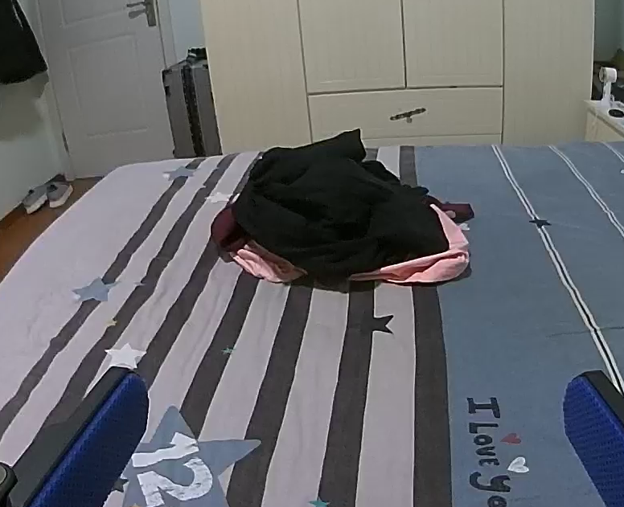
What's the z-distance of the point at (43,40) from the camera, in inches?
96.0
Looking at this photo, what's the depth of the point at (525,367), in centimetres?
62.4
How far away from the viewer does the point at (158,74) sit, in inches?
97.8
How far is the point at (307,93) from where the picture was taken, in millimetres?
1927
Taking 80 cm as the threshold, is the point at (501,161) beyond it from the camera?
Yes.
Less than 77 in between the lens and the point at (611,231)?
Yes.
